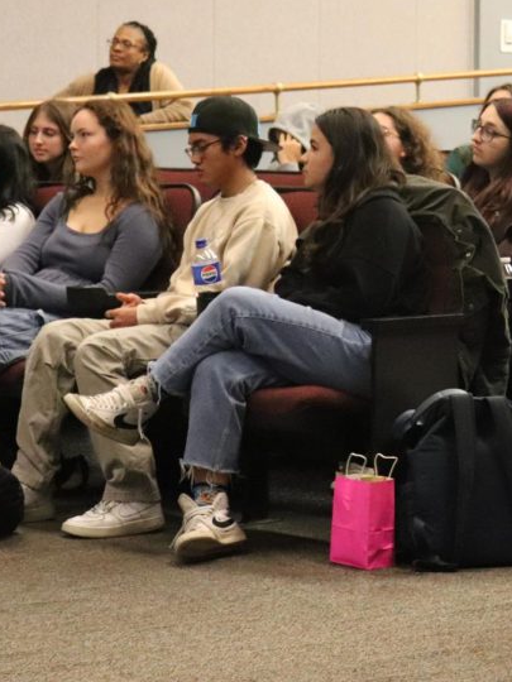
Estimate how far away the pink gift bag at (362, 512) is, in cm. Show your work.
Endpoints: (362, 454), (359, 570)
True span ≈ 24.7 cm
Span in pixels = √((362 − 359)² + (570 − 454)²) = 116 px
Focal length ≈ 1640 px
Distance from the camera = focal length × true span / span in pixels = 1640 × 24.7 / 116 = 349.2 cm
